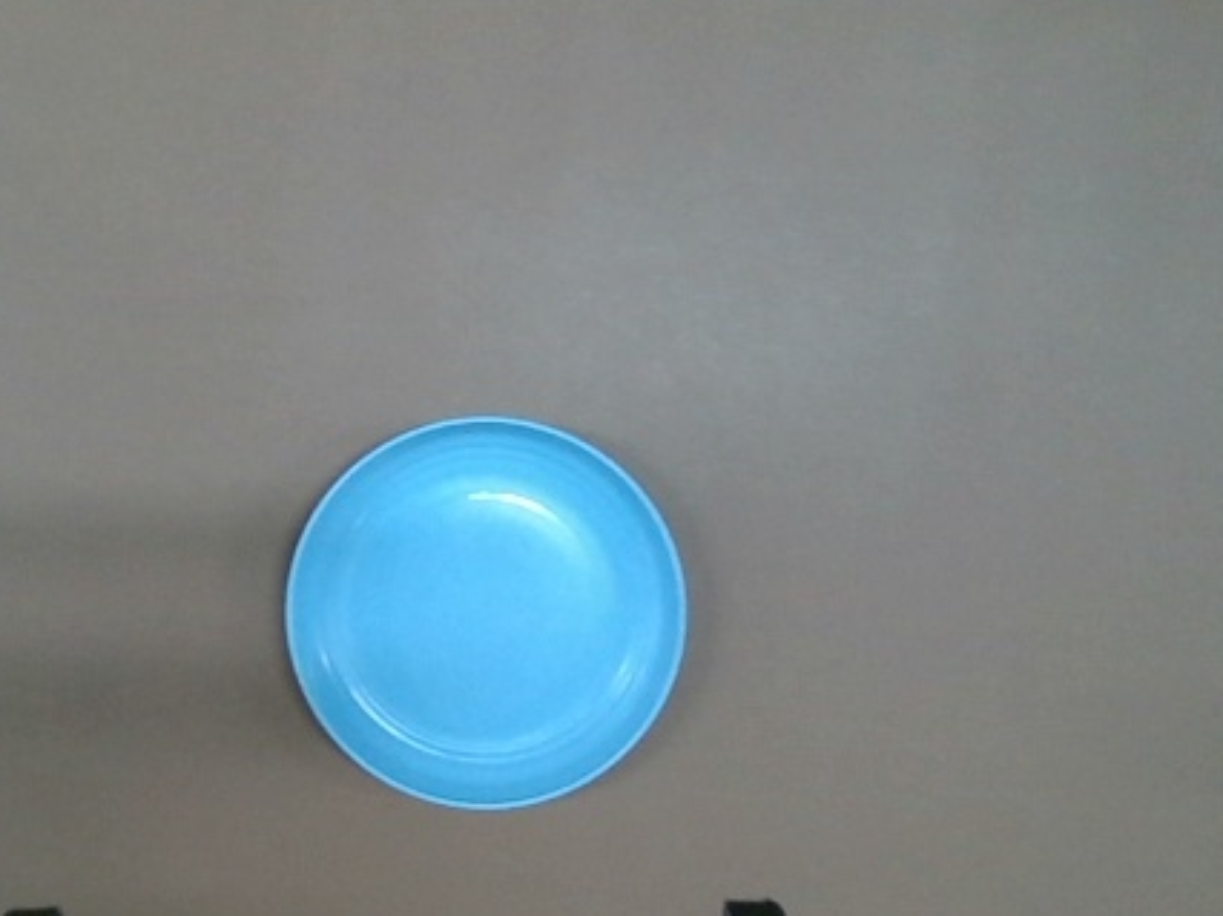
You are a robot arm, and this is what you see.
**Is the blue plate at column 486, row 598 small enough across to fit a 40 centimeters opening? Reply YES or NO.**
YES

